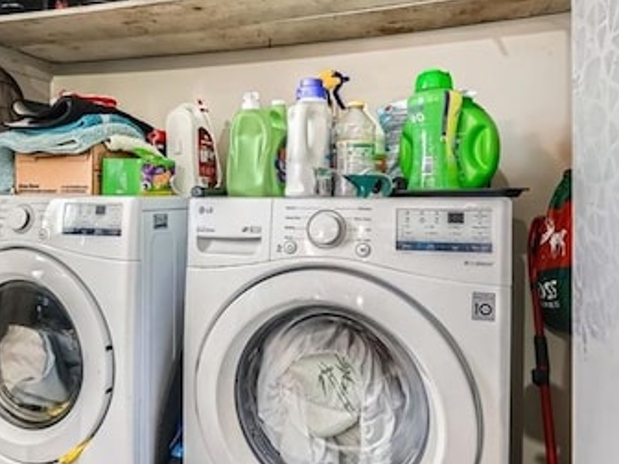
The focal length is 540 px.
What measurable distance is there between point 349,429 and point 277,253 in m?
0.44

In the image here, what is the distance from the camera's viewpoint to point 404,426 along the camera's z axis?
122 centimetres

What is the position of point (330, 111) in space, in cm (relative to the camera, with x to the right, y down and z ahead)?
(5, -32, 143)

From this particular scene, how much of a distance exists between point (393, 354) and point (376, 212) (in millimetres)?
309

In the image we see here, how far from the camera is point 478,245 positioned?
3.60 feet

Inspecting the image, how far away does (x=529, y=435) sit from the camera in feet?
5.94

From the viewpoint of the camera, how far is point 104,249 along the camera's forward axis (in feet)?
4.31

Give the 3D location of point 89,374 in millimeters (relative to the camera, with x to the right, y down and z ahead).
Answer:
(-563, 363, 1327)

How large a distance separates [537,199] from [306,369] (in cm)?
97

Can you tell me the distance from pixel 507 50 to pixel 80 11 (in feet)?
4.46

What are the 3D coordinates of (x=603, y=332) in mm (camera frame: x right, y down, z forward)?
(436, 150, 906)

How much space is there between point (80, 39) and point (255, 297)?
1.35 metres

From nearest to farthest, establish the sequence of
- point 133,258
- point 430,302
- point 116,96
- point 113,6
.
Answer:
1. point 430,302
2. point 133,258
3. point 113,6
4. point 116,96

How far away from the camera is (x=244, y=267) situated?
1224mm

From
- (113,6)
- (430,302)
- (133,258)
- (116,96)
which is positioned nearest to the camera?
(430,302)

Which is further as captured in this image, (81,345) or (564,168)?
(564,168)

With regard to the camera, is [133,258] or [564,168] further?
[564,168]

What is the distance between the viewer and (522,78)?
1.78 meters

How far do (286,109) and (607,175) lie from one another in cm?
78

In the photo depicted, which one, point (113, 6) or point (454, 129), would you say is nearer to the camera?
point (454, 129)

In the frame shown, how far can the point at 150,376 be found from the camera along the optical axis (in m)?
1.38

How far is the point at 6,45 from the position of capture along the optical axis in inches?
76.7

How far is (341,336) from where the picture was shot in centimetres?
127
